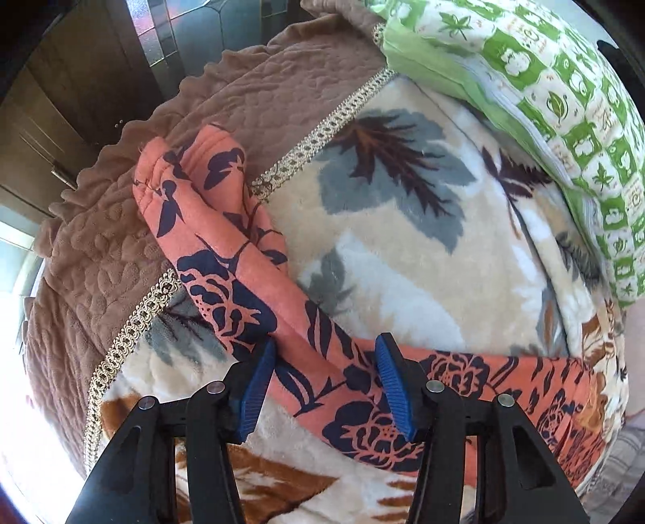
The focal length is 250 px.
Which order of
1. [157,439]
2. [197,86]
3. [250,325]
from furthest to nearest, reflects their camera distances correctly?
[197,86] → [250,325] → [157,439]

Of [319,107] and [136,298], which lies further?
[319,107]

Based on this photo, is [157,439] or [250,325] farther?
[250,325]

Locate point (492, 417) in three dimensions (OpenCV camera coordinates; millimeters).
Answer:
(55, 48, 58)

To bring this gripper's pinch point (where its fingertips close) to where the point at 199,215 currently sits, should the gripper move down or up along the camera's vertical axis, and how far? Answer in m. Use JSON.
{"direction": "up", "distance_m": 0.064}

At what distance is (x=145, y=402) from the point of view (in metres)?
0.060

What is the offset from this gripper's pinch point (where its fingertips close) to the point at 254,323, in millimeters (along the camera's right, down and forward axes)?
(-36, -10, -13)

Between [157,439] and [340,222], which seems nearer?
[157,439]

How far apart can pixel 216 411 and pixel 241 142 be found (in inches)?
7.77

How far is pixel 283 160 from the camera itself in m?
0.184

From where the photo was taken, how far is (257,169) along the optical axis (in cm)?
18.0

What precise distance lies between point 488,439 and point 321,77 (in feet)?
1.014

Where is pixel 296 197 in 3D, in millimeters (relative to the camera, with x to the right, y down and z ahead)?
(-24, -58, 184)

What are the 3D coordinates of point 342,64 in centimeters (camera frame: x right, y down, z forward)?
(1.7, -24.2, 21.2)

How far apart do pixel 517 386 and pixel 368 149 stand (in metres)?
0.284

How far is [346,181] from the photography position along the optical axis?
19.3 centimetres

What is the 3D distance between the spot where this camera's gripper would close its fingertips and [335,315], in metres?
0.049

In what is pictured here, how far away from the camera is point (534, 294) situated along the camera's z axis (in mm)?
209

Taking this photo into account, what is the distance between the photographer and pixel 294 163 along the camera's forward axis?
0.186 metres

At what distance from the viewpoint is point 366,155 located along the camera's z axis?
200 mm

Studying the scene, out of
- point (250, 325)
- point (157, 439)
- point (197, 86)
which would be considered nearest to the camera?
point (157, 439)

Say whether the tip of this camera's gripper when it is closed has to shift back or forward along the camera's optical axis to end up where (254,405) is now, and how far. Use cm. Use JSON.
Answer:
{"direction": "back", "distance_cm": 5.3}

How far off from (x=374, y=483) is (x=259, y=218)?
0.222 meters

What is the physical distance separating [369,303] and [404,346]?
4.3 cm

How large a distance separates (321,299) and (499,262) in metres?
0.183

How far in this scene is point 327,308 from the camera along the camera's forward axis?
178 mm

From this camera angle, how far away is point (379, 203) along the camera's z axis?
0.196 meters
